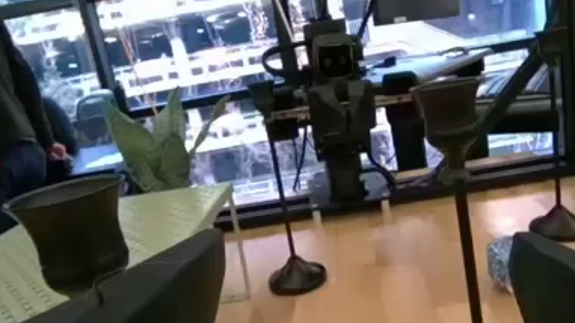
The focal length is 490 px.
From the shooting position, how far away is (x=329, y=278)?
55.8 centimetres

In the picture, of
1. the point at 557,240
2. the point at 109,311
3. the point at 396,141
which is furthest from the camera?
the point at 396,141

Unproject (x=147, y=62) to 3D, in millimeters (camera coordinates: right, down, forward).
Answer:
(-933, -661, 3344)

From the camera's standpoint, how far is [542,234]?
0.547 m

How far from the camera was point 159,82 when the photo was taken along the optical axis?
11.070ft

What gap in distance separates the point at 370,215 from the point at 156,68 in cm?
289.7

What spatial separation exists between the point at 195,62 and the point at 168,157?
110.37 inches

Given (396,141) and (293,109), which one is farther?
(396,141)

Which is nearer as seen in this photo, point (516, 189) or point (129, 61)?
point (516, 189)

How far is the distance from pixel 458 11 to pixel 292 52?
583mm

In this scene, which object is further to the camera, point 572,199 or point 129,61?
point 129,61

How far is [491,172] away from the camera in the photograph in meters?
0.761

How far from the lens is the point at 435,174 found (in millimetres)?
791

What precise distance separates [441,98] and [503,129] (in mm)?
852

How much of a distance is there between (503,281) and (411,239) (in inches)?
6.83

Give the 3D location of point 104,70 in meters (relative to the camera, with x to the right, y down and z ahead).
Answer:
(-1.210, -0.608, 3.340)

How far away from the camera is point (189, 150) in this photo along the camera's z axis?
2.270 ft

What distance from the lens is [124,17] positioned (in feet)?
10.754

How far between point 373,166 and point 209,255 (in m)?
0.735

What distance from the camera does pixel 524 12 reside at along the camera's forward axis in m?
3.179

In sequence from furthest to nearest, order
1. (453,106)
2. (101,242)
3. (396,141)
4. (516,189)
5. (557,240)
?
(396,141)
(516,189)
(557,240)
(453,106)
(101,242)

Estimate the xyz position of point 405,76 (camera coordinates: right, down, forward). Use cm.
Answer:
(14.5, -10.5, 59.4)

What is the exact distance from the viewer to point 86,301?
72 millimetres
